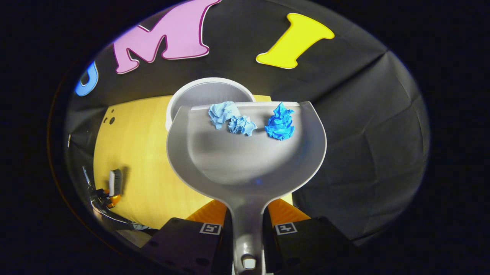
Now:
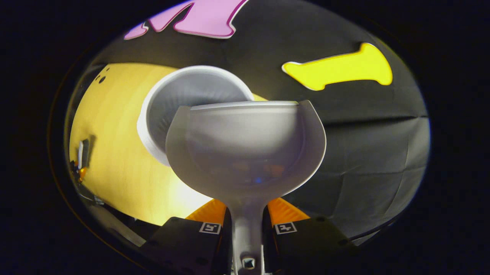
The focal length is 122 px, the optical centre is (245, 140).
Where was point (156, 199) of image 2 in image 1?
hidden
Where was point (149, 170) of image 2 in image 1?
[182, 198]
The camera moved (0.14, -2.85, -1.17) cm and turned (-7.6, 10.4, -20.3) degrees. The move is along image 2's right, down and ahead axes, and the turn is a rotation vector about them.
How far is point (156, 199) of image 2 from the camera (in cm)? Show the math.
In image 1: hidden, so can't triangulate
Depth by eye ≈ 27.2 cm
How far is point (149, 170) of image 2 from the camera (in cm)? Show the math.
In image 1: (182, 198)
Lens distortion: too large to triangulate
Depth by eye ≈ 27.2 cm
